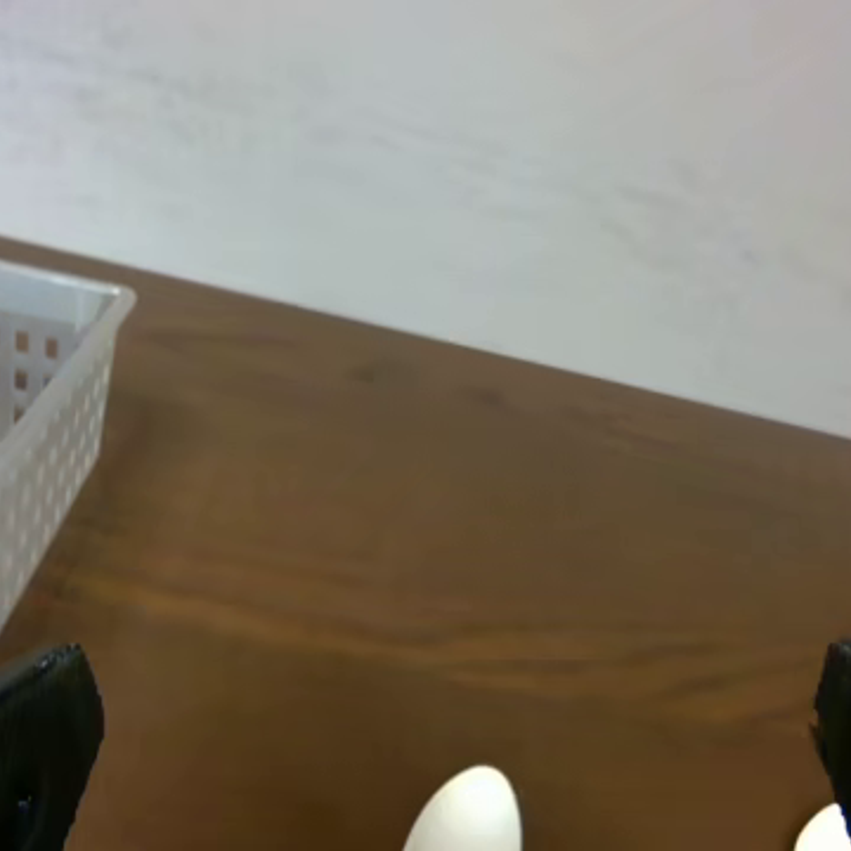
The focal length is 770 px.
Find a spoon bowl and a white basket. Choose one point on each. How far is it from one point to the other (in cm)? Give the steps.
Spoon bowl: at (466, 811), depth ≈ 27.3 cm
White basket: at (27, 450), depth ≈ 25.5 cm
Gap in the image plane ≈ 19.7 cm
Depth gap = 27.3 - 25.5 = 1.8 cm
Straight-line distance = √(gap in the image plane² + depth gap²) = √(19.7² + 1.8²) = 19.8 cm
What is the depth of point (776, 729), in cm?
35.3
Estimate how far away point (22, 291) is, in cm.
34.4
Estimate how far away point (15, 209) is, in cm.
57.1
